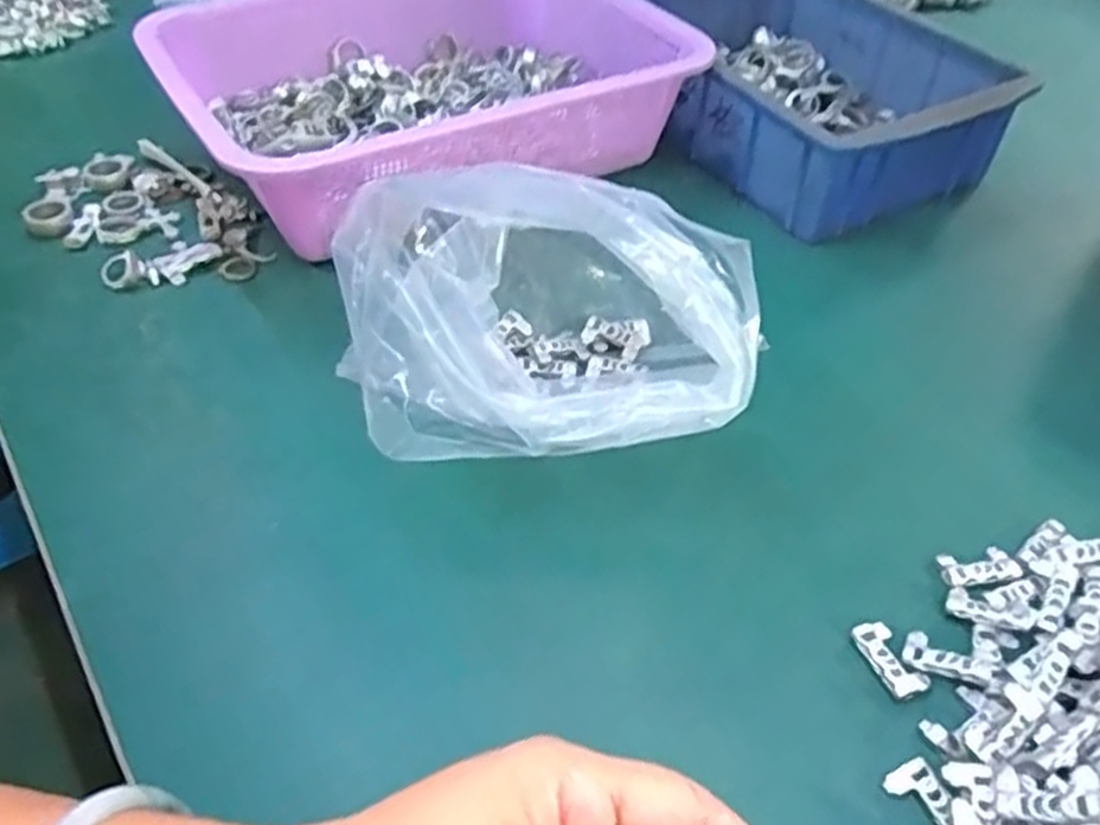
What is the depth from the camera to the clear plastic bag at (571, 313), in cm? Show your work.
Opposite edges: (346, 313), (760, 313)
Real size across the line of sight ~ 18.7 cm
Apparent size = 760 - 346 = 414 px
Focal length ~ 890 px
Depth = focal length * real size / apparent size = 890 * 18.7 / 414 = 40.2 cm
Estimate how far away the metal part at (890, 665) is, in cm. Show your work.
Opposite edges: (859, 624), (916, 694)
Real size across the line of sight ~ 3.4 cm
Apparent size = sqrt((916 - 859)**2 + (694 - 624)**2) = 90 px
Depth = focal length * real size / apparent size = 890 * 3.4 / 90 = 33.6 cm
